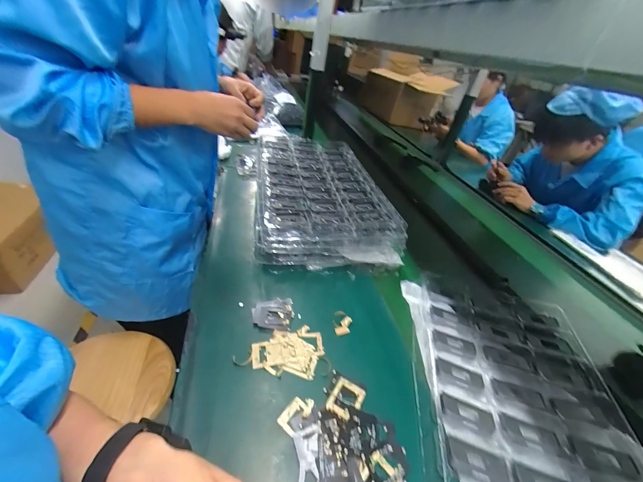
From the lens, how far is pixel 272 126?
1.285 m

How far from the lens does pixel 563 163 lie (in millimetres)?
1008

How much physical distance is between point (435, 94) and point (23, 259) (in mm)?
2428

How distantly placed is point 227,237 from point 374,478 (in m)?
0.527

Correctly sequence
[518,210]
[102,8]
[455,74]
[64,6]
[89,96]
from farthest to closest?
[455,74], [518,210], [89,96], [102,8], [64,6]

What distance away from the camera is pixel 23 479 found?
0.194m

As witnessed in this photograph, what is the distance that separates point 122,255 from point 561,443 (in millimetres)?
785

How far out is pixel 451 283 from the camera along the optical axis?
0.609 metres

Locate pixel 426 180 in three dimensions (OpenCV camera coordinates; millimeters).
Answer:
(436, -251, 1131)

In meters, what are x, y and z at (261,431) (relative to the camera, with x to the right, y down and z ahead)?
(-0.076, 0.241, 0.345)

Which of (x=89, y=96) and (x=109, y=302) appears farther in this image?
(x=109, y=302)

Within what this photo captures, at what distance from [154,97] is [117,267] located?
13.49 inches

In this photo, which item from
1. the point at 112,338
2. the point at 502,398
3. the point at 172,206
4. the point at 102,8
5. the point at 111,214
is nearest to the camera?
the point at 102,8

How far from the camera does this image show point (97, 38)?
33.7 centimetres

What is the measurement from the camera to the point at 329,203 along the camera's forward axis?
62.7 cm

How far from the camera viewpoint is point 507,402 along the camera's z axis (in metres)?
0.410

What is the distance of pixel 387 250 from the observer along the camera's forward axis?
0.587 meters

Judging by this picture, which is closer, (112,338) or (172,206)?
(172,206)

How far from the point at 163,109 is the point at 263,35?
2.378 meters

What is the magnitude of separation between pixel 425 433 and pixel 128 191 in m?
0.614

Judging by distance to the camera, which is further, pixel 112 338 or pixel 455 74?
pixel 455 74

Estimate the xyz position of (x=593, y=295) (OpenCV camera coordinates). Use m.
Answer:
(0.659, 0.133, 0.659)

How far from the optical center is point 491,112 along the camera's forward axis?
1469mm
